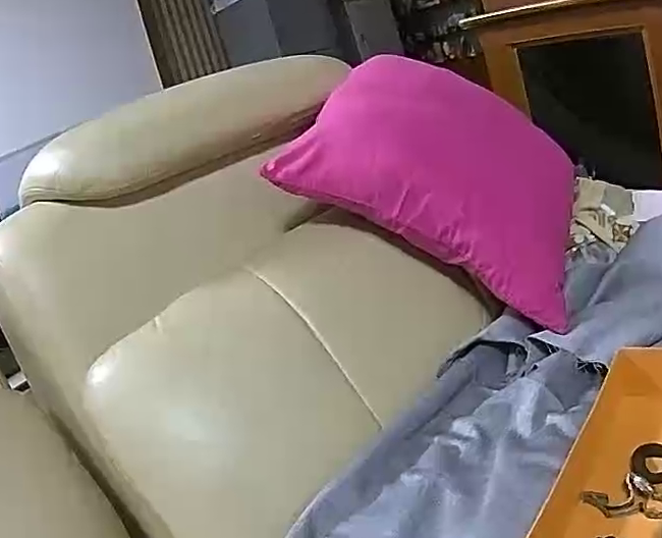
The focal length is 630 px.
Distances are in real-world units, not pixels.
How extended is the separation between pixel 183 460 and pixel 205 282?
22.1 centimetres

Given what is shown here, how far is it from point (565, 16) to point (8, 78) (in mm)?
3686

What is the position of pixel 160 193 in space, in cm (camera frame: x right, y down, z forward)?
(-21.2, -9.9, 76.0)

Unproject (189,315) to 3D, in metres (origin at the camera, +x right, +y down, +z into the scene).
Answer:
(-0.152, 0.047, 0.665)

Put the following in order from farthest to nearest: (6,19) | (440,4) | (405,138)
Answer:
(440,4)
(6,19)
(405,138)

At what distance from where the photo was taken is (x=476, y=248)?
27.26 inches

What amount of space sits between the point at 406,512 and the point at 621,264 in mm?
443

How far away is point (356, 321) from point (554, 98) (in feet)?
2.397

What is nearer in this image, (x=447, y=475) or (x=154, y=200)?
(x=447, y=475)

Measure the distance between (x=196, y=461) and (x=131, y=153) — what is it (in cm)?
37.1

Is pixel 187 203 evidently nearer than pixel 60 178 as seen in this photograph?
No

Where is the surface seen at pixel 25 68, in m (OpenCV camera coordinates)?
(-2.016, -1.403, 3.671)

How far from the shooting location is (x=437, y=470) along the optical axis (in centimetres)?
58.0

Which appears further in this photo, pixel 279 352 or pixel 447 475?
pixel 279 352

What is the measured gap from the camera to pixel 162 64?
14.059ft

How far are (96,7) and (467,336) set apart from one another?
4.217m

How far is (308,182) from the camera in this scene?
711mm

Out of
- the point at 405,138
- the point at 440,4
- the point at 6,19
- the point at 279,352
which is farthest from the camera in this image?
the point at 440,4

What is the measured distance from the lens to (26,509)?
0.563 m

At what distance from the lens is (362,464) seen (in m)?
0.591

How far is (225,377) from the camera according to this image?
0.623 m

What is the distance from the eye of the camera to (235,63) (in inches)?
181.37

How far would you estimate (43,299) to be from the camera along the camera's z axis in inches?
26.08
